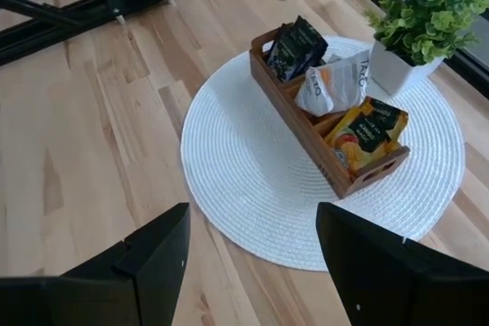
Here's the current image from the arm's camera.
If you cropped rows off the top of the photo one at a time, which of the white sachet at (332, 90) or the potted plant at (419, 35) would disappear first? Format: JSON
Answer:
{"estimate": "the potted plant"}
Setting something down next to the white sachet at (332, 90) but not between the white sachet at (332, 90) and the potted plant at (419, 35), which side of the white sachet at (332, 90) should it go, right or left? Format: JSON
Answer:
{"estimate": "left"}
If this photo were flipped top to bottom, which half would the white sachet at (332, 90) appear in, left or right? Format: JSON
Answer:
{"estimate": "right"}
